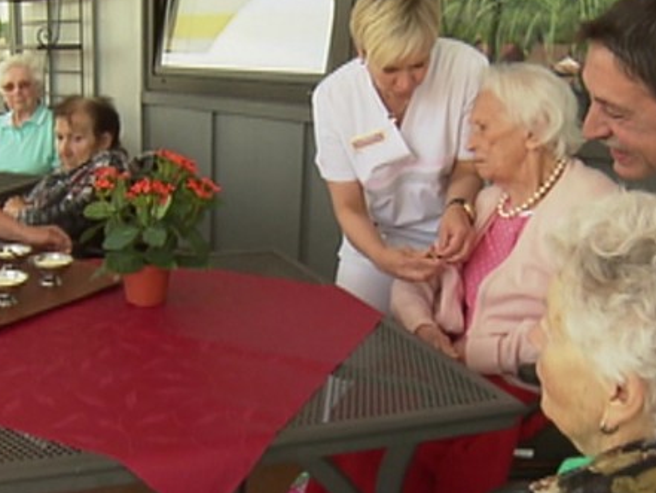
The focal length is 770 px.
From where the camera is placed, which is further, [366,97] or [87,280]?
[366,97]

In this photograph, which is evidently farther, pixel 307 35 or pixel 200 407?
pixel 307 35

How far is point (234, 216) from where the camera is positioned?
3859mm

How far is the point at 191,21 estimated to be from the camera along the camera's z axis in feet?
13.3

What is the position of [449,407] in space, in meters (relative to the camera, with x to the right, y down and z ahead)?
(0.19, 0.26, 1.31)

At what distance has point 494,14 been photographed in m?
2.86

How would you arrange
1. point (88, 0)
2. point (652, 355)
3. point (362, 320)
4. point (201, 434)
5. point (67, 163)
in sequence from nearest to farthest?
point (652, 355), point (201, 434), point (362, 320), point (67, 163), point (88, 0)

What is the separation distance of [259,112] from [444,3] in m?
0.97

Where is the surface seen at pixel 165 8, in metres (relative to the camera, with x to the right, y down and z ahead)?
(-0.89, -1.31, 4.13)

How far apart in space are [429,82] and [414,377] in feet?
3.18

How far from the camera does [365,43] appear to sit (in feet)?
6.57

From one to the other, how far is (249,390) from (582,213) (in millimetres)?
594

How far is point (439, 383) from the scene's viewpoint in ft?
4.62

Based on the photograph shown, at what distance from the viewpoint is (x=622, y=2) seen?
138cm

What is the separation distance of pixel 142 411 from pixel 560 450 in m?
1.00

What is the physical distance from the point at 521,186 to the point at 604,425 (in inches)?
39.8

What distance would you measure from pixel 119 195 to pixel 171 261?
17 centimetres

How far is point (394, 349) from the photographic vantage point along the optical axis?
1.55 m

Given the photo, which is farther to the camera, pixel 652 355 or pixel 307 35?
pixel 307 35

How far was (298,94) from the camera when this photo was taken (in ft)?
11.3

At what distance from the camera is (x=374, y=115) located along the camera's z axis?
2124 millimetres

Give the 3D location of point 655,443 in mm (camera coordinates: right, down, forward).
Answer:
(317, 197, 860)

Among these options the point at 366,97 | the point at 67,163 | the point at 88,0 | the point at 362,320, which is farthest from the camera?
the point at 88,0
